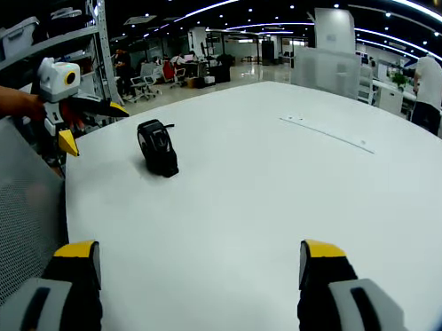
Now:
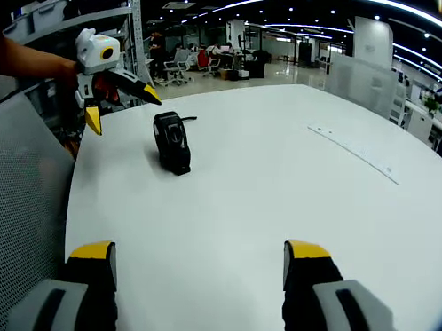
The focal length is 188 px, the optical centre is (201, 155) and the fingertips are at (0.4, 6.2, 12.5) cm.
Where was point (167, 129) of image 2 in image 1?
[152, 135]
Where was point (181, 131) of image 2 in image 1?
[166, 136]
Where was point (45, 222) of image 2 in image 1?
[46, 243]
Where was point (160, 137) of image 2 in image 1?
[146, 145]
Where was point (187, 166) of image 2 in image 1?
[175, 168]
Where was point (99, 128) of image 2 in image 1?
[76, 149]
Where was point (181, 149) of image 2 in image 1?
[167, 152]
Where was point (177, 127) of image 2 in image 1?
[161, 132]
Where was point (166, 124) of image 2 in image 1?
[151, 131]
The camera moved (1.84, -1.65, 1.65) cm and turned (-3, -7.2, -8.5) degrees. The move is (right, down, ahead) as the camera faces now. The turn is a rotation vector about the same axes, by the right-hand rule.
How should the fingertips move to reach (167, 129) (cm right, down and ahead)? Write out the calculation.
In image 1: (152, 135)
Lens distortion: small
Corrected for the turn = (152, 135) rotated by (3, 7.2, 8.5) degrees = (180, 120)
Shift in x = 180 − 167 = 13 px
Pixels from centre = 180 − 201 = -21 px
Depth = (focal length × move right − pixels from centre × move ahead) ÷ shift = (188 × 1.84 − (-21) × 1.65) ÷ 13 = (345.92 − (-34.65)) ÷ 13 = 380.57 ÷ 13 = 29.3 cm
Right of the camera ≈ -5.4 cm
Down from the camera ≈ -4.2 cm
From the fingertips = (right, down, depth) − fingertips = (-5.4, -4.2, 29.3) − (0.4, 6.2, 12.5) = (-5.8, -10.4, 16.8) cm
If I closed now, would that point be between the fingertips? no
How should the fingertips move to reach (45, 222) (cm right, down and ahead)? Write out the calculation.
In image 1: (46, 243)
Lens distortion: too large to triangulate
Depth by eye ≈ 20.1 cm
Right of the camera ≈ -23.9 cm
Down from the camera ≈ 10.3 cm
From the fingertips = (right, down, depth) − fingertips = (-23.9, 10.3, 20.1) − (0.4, 6.2, 12.5) = (-24.3, 4.1, 7.6) cm
If I closed now, would that point be between the fingertips? no
